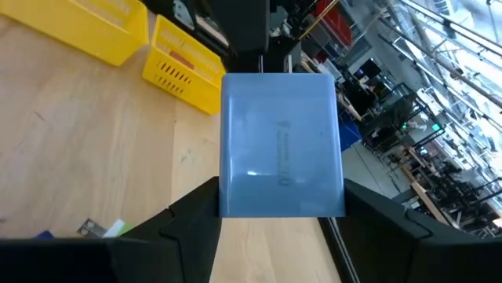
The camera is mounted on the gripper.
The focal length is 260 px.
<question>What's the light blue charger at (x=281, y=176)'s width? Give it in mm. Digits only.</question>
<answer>43</answer>
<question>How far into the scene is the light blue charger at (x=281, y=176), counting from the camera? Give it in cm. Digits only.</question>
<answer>9.0</answer>
